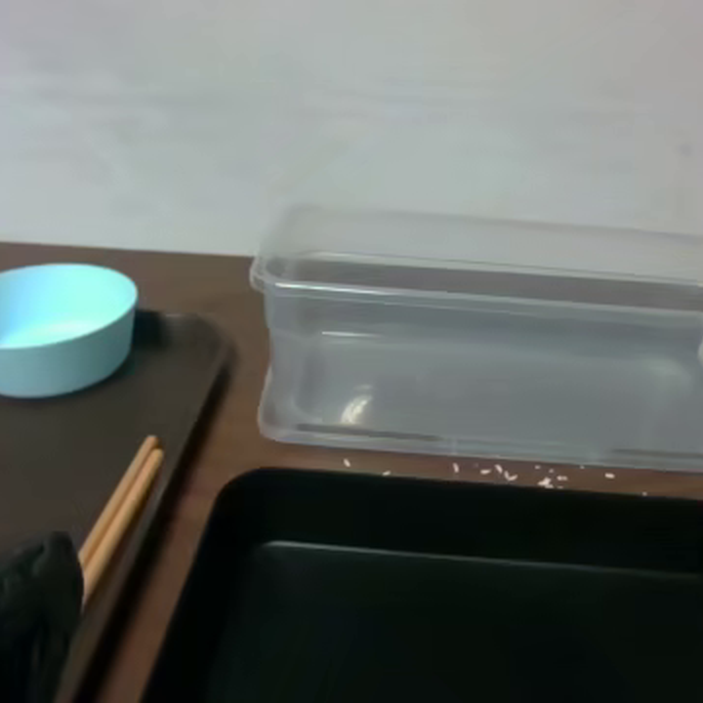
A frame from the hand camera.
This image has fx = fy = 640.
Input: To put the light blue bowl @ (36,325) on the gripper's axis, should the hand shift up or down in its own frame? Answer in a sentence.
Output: In gripper coordinates, pointing straight at the light blue bowl @ (36,325) requires the gripper to move down.
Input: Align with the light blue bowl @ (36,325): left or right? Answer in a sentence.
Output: For the light blue bowl, it's left.
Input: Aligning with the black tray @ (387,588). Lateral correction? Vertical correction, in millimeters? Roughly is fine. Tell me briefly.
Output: Approximately 3 mm to the right and 151 mm down.
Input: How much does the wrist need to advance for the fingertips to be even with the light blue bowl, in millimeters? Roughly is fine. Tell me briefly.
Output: About 333 mm.
